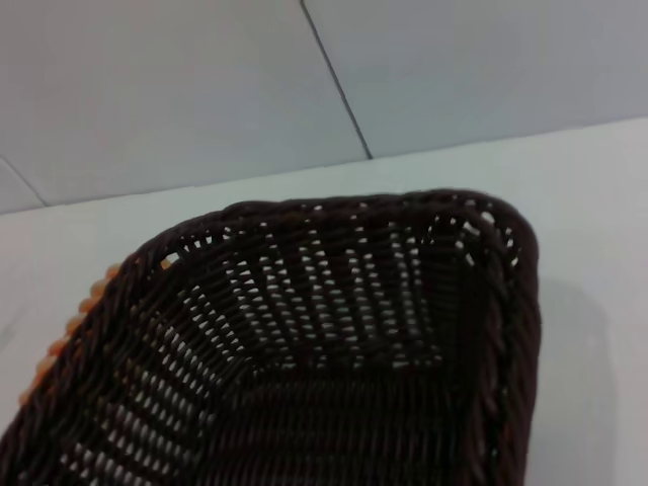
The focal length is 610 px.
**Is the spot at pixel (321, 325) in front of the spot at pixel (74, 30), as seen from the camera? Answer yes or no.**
yes

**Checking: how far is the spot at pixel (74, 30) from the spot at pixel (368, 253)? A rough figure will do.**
354 millimeters

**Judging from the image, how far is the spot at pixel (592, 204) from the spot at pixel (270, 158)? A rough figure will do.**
297 millimeters

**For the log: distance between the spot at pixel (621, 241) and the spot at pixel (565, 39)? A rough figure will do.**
150 millimeters

